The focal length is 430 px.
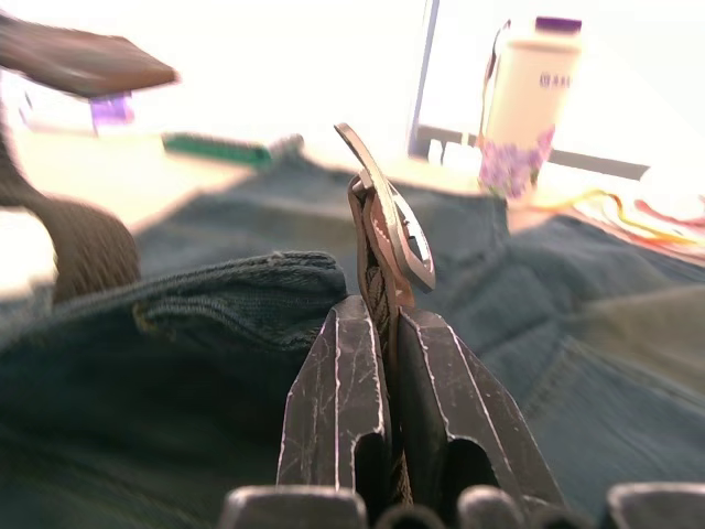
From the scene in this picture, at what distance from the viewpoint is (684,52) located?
61.4 centimetres

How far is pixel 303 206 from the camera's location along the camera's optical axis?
38.7 cm

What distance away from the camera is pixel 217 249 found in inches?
12.00

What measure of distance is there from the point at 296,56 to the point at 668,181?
2.058 ft

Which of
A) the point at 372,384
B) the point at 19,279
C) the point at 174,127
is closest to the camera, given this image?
the point at 372,384

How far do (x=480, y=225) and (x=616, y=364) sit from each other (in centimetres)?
18.0

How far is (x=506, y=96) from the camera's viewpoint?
429 millimetres

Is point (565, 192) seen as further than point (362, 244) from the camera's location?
Yes

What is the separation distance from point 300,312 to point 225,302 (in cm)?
1.9

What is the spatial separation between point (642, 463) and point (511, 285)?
0.392 ft

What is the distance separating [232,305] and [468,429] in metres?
0.067

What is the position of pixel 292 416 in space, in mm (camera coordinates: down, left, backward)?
(22, 9, -63)

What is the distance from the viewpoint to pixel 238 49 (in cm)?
82.6

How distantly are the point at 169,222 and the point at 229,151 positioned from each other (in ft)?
0.621

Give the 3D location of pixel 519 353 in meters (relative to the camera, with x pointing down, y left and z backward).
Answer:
(0.048, -0.088, -0.226)

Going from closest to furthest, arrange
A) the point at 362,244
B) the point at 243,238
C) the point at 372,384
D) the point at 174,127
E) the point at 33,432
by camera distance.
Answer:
the point at 372,384
the point at 362,244
the point at 33,432
the point at 243,238
the point at 174,127

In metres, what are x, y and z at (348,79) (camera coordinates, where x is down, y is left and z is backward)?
(-0.331, 0.006, -0.786)

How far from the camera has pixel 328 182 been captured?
18.35 inches

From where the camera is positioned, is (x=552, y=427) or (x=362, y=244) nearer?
(x=362, y=244)

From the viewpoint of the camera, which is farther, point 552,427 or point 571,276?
point 571,276

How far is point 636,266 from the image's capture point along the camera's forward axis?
33.3 cm

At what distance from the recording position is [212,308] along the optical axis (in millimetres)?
107

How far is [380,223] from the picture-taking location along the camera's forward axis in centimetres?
10.9
